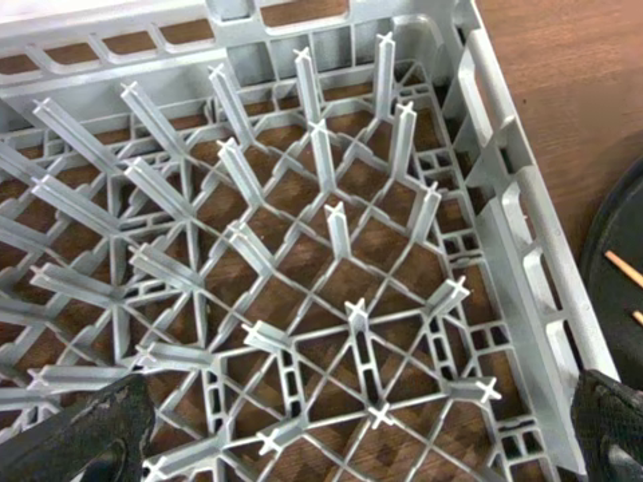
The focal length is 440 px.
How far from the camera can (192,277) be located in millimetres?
305

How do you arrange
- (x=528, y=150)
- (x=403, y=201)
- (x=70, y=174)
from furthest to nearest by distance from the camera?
1. (x=70, y=174)
2. (x=403, y=201)
3. (x=528, y=150)

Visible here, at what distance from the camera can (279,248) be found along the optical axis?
0.32 metres

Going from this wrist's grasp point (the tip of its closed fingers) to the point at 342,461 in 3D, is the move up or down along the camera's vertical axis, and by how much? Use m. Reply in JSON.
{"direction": "down", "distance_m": 0.101}

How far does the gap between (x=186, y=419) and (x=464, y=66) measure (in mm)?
295

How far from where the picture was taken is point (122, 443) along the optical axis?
8.9 centimetres

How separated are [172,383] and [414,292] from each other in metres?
0.17

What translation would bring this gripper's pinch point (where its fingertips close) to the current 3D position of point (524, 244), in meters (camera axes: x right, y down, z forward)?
(0.111, -0.032, 0.151)

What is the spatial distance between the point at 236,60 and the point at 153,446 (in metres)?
0.28

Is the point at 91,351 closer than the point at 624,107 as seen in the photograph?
Yes

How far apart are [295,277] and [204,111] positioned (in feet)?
0.54

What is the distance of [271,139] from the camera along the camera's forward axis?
13.90 inches

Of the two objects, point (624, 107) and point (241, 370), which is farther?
point (624, 107)

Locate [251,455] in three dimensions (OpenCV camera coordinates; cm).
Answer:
(-4.4, 13.6, 27.9)

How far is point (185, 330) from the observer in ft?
1.02

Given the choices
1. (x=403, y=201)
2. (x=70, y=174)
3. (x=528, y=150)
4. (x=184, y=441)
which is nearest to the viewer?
(x=528, y=150)

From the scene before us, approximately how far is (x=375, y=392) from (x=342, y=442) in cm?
3.7

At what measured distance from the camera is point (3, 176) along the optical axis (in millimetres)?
362

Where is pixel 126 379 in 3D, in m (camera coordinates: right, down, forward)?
(-0.039, 0.028, 0.093)

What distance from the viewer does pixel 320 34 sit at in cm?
32.6

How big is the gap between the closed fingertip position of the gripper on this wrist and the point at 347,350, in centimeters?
20.0

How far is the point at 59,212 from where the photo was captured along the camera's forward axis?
338 millimetres

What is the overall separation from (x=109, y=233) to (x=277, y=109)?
6.16 inches

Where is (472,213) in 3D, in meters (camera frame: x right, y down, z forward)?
(0.109, -0.020, 0.304)

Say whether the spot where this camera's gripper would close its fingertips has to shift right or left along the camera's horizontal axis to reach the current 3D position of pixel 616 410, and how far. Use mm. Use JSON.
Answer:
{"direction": "right", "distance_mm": 45}

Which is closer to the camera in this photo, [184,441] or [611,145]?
[184,441]

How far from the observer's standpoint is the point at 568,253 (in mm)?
206
